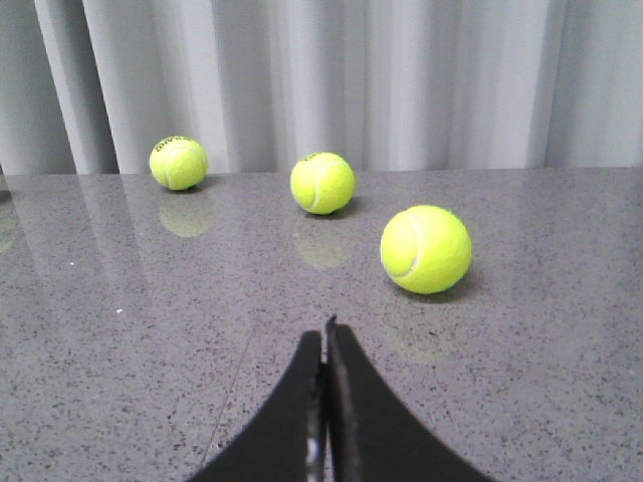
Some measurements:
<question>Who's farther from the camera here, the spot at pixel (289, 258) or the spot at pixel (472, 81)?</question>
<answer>The spot at pixel (472, 81).</answer>
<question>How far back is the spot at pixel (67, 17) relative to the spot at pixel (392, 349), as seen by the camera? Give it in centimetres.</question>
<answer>32 cm.</answer>
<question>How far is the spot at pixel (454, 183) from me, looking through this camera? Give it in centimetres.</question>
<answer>61 cm.</answer>
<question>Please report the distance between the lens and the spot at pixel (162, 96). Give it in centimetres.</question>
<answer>68 cm.</answer>
